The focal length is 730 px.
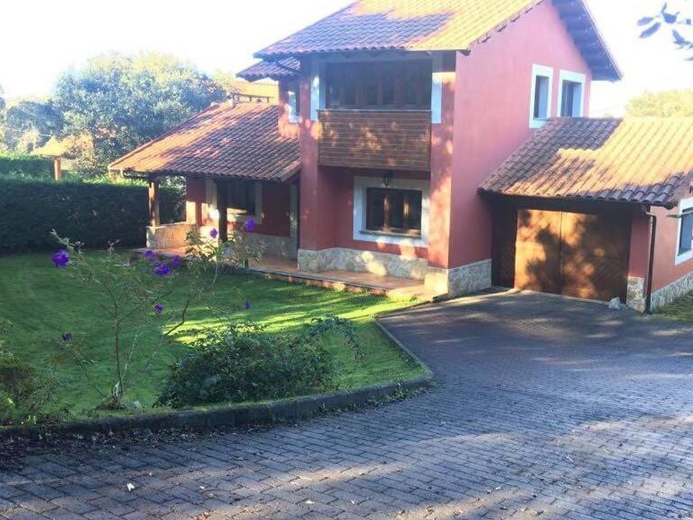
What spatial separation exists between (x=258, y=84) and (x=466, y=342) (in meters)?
52.5

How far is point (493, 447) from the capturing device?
7186 millimetres

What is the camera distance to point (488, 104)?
17.9m

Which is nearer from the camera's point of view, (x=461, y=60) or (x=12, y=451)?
(x=12, y=451)

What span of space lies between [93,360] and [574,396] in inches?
311

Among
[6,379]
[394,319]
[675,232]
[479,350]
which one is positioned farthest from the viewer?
[675,232]

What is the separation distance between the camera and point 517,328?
49.1 ft

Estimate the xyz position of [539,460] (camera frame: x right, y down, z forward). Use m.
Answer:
(1.85, 1.93, 6.87)

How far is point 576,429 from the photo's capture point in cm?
811

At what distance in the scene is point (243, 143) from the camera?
2277 centimetres

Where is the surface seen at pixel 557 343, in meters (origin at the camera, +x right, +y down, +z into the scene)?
(4.06, 1.62, 13.77)

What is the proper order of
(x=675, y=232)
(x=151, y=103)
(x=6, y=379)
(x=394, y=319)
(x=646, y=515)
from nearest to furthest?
1. (x=646, y=515)
2. (x=6, y=379)
3. (x=394, y=319)
4. (x=675, y=232)
5. (x=151, y=103)

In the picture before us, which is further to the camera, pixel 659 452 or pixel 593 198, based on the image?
pixel 593 198

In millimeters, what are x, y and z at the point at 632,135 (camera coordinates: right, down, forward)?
(7547, -3279, 18766)

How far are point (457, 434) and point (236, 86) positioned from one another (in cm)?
5726

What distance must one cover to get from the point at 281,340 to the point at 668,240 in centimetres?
1243

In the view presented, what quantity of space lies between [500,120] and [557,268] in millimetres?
4089

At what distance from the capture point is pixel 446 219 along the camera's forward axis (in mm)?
17115

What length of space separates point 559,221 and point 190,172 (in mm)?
10745

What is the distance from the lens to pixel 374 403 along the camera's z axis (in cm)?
877

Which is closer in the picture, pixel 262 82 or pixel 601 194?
pixel 601 194

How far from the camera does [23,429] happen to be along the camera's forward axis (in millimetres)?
5966

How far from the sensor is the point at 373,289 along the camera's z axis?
58.4 ft
